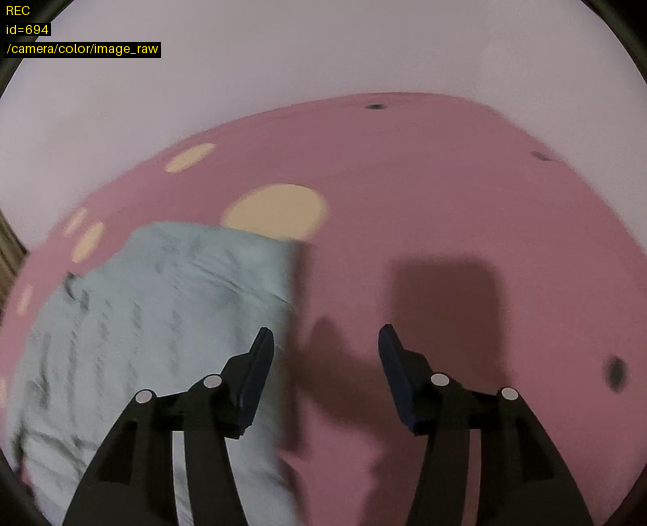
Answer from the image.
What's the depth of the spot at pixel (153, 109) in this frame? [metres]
0.394 metres

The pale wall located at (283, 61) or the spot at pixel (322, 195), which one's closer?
the spot at pixel (322, 195)

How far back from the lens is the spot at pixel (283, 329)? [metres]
0.166 metres

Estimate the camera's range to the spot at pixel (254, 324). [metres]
0.162 metres

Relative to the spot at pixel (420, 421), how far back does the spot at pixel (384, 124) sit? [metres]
0.308 metres

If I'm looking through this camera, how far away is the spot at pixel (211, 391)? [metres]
0.067 metres

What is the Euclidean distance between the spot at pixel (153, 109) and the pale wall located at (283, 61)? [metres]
0.338 metres

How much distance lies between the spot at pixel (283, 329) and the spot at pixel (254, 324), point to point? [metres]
0.020 metres

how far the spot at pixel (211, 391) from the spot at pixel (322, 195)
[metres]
0.232 metres

